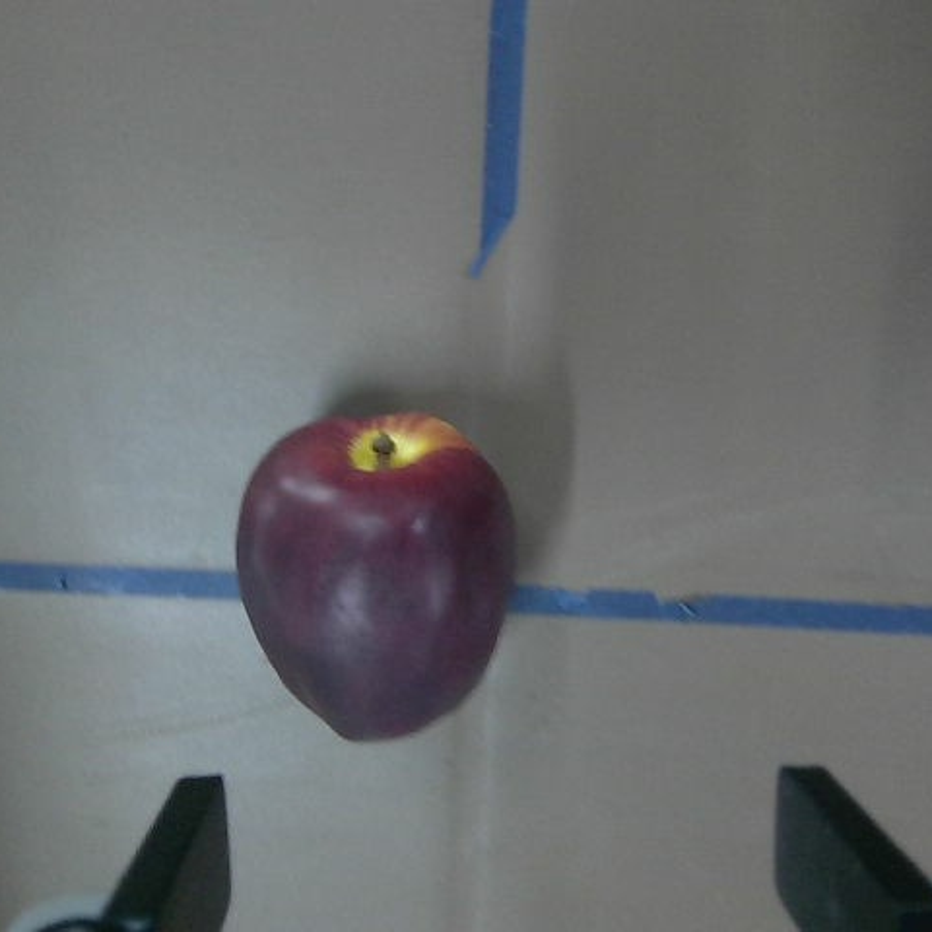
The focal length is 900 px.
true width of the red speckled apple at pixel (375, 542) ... 0.07m
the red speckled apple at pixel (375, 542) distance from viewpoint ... 0.22m
